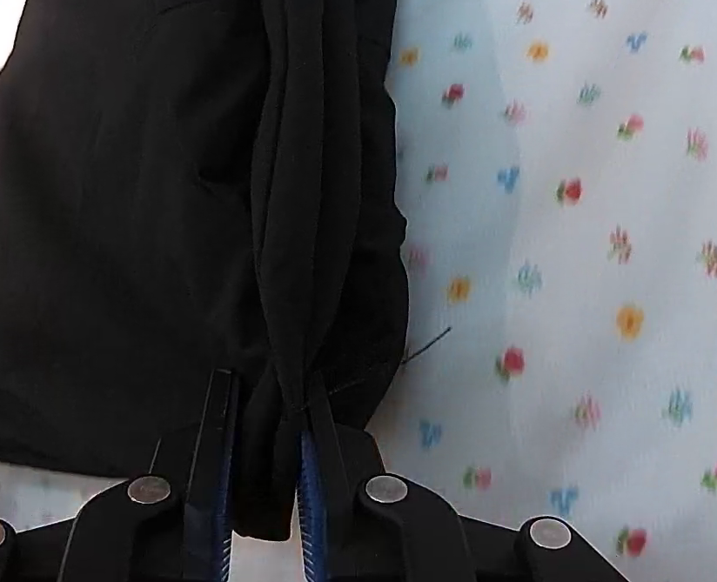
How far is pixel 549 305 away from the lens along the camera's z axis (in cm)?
12.9

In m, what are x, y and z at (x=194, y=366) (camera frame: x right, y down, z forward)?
(-0.051, 0.024, 0.163)

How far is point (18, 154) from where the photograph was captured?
0.20 meters

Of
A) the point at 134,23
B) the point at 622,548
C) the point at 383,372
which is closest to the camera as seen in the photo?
the point at 622,548

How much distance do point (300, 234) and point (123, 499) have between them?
7.0 centimetres

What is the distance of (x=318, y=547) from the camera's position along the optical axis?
75mm

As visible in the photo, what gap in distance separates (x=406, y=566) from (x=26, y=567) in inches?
2.17

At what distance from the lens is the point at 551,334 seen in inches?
5.02

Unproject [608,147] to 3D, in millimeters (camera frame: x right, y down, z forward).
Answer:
(66, -35, 126)

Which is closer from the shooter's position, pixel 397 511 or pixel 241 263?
pixel 397 511

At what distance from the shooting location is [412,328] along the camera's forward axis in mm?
152

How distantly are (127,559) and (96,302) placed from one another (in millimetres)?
140

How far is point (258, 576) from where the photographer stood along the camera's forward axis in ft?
0.52

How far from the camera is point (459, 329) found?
0.470 ft

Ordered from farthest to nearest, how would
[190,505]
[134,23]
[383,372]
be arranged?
[134,23]
[383,372]
[190,505]

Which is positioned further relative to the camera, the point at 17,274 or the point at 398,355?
the point at 17,274

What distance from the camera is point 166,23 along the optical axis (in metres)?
0.16

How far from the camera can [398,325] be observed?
143 mm

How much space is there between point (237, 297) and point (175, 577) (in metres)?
0.09

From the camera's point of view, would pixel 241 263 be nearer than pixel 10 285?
Yes

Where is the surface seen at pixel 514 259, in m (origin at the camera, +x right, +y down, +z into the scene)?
(0.041, -0.008, 0.137)

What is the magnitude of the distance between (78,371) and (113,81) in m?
0.12

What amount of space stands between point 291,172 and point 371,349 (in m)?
0.05
